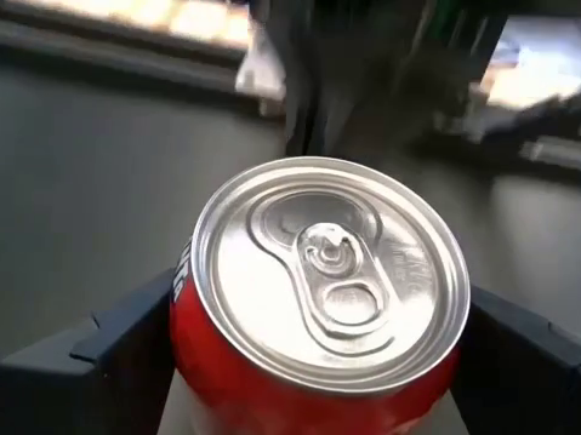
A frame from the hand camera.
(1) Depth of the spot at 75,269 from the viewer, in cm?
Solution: 21.8 cm
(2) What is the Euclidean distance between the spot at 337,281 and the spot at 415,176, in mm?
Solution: 267 mm
